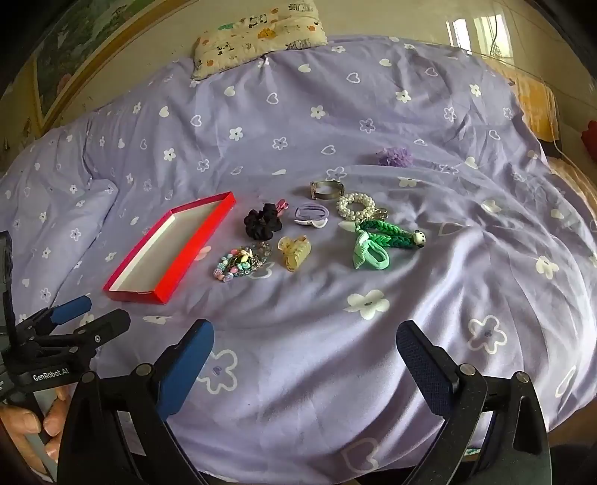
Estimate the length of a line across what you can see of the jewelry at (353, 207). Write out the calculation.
Physical span ≈ 5.7 cm
Opposite edges: (336, 207), (375, 207)
Apparent span = 375 − 336 = 39 px
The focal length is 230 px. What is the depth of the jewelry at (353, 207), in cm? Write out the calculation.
Distance = focal length × physical span / apparent span = 230 × 5.7 / 39 = 33.6 cm
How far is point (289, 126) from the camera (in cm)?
57.4
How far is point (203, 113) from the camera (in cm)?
55.0
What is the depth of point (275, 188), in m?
0.45
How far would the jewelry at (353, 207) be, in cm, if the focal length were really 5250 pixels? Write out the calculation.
Distance = focal length × physical span / apparent span = 5250 × 5.7 / 39 = 767.3 cm
